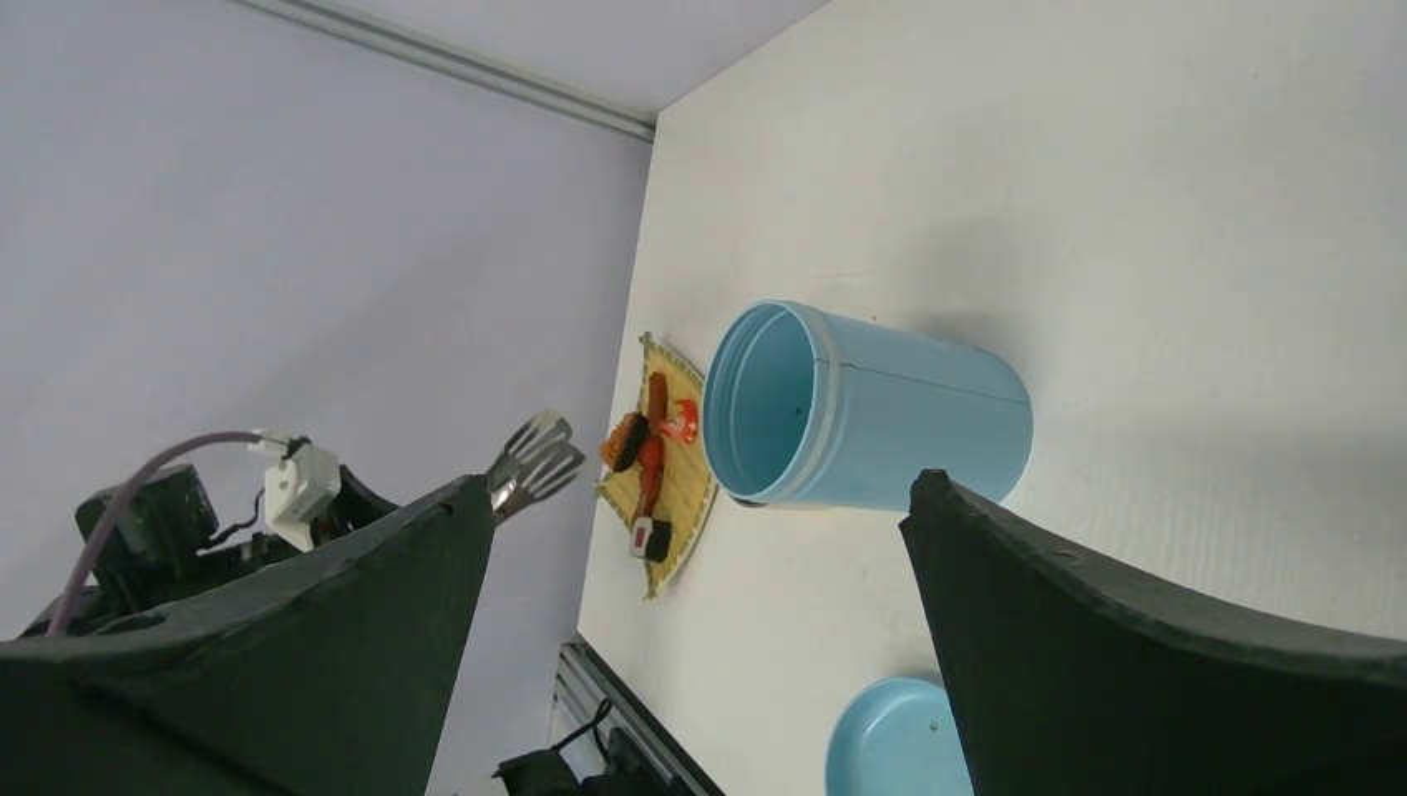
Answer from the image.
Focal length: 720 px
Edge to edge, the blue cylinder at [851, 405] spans 9.4 centimetres.
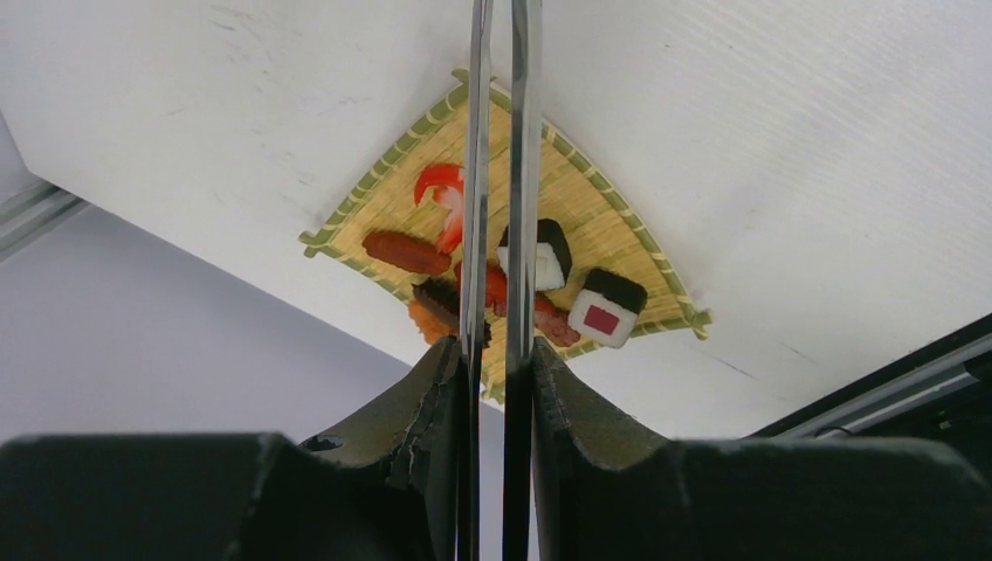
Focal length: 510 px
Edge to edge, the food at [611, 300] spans 4.0 centimetres.
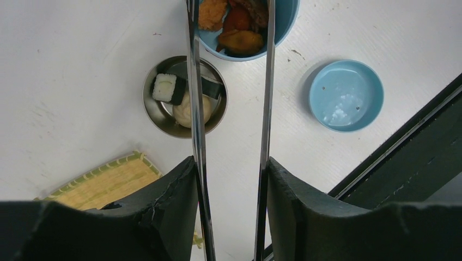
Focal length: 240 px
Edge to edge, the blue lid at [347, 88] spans 11.0 centimetres.
